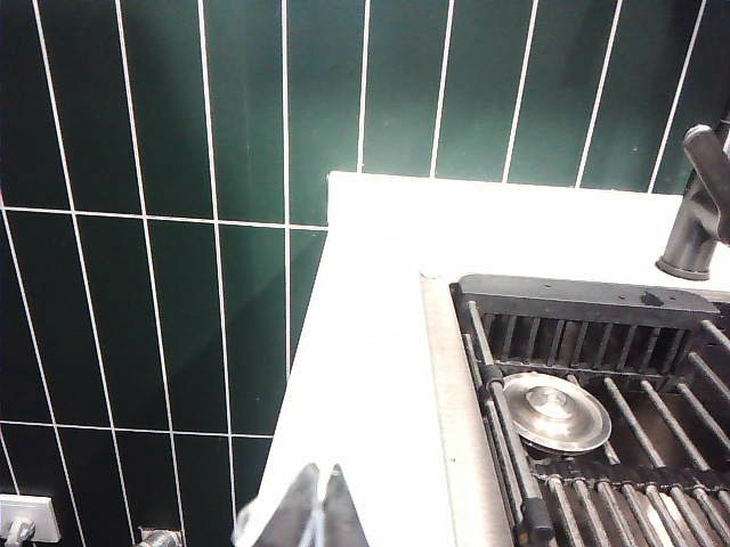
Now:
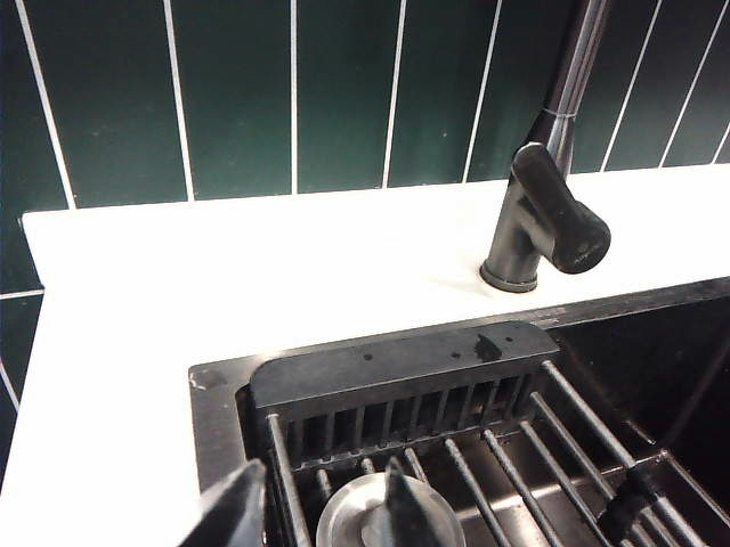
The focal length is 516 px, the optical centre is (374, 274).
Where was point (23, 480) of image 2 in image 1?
[321, 294]
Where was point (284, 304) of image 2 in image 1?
[485, 257]
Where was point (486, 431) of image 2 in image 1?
[644, 381]
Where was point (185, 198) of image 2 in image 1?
[428, 175]
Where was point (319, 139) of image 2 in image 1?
[531, 143]
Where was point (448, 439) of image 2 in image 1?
[608, 377]
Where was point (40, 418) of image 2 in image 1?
[330, 274]
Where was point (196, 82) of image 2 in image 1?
[454, 95]
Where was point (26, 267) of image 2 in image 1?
[322, 210]
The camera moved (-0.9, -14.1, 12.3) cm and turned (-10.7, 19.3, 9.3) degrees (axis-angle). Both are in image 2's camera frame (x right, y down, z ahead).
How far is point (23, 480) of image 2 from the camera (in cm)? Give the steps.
Match in image 1: (321, 294)
Lens distortion: small
With the camera's turn undone = (321, 294) rotated by (10.7, -19.3, -9.3) degrees = (127, 218)
Shift in y = 218 - 480 = -262 px
Pixels from centre = 218 - 274 = -56 px
Depth = (focal length × move down - pixels from centre × move ahead) / shift = (516 × (-14.1) - (-56) × 12.3) / (-262) = (-7275.6 - (-688.8)) / (-262) = -6586.8 / (-262) = 25.1 cm
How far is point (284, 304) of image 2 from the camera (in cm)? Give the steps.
Match in image 1: (485, 257)
Lens distortion: small
With the camera's turn undone = (485, 257) rotated by (10.7, -19.3, -9.3) degrees = (298, 155)
Shift in y = 155 - 304 = -149 px
Pixels from centre = 155 - 274 = -119 px
Depth = (focal length × move down - pixels from centre × move ahead) / shift = (516 × (-14.1) - (-119) × 12.3) / (-149) = (-7275.6 - (-1463.7)) / (-149) = -5811.9 / (-149) = 39.0 cm
